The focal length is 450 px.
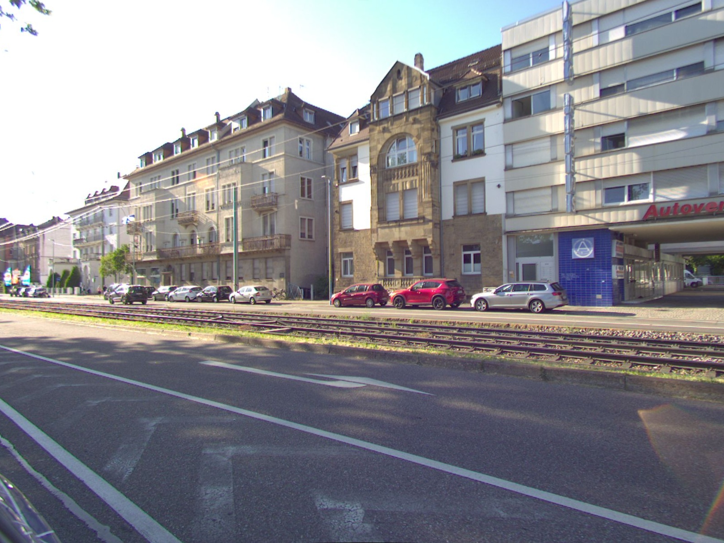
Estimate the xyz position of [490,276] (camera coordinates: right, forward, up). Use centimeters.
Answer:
(780, 2729, -28)

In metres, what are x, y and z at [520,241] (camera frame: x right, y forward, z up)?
(9.43, 26.71, 1.70)

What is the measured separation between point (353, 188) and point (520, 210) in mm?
13225

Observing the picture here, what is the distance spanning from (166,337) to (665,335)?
536 inches

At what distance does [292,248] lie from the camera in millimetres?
40445

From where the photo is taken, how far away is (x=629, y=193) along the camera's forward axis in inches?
905

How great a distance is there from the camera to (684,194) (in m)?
21.1

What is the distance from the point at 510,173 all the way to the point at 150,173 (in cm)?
4642

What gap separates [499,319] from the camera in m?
18.5

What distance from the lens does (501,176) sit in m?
26.9

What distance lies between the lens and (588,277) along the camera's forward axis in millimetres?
23854

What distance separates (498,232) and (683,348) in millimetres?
16830

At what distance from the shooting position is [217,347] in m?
10.6

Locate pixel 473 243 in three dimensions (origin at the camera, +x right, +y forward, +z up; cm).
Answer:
(693, 2802, 171)

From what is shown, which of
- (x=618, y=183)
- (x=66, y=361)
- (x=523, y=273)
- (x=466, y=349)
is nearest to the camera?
(x=66, y=361)

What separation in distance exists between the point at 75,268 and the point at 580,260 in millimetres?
82150

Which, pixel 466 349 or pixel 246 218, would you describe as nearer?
pixel 466 349

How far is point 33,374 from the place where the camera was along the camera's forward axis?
8.11 metres

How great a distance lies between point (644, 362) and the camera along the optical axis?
874 cm

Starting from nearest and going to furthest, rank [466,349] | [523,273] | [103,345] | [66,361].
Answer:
[66,361] → [466,349] → [103,345] → [523,273]

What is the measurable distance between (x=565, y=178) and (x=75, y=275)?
267 feet

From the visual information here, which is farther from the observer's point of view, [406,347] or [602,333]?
[602,333]

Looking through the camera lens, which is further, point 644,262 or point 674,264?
point 674,264
